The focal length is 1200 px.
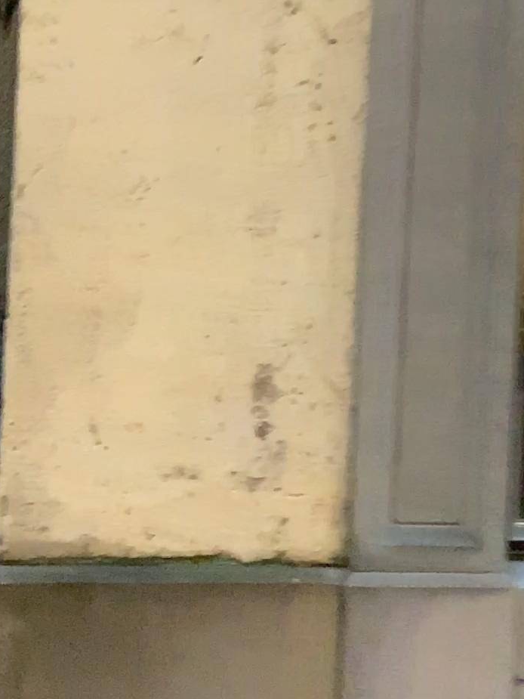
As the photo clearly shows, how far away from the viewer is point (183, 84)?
1710mm

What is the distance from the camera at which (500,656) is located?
1826 mm

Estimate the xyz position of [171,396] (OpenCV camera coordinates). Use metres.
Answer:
(-0.13, 0.07, 1.76)

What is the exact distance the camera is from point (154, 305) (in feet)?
5.69

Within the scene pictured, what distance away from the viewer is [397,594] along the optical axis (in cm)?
180

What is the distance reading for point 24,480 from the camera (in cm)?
167

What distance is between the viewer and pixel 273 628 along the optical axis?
178 centimetres

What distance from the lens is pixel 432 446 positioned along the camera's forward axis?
1.82m

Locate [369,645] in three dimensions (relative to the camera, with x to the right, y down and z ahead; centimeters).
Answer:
(16, 43, 180)

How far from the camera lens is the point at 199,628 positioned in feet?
5.79

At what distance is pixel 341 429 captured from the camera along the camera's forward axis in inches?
70.7

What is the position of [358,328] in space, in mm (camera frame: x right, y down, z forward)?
(141, -32, 1780)
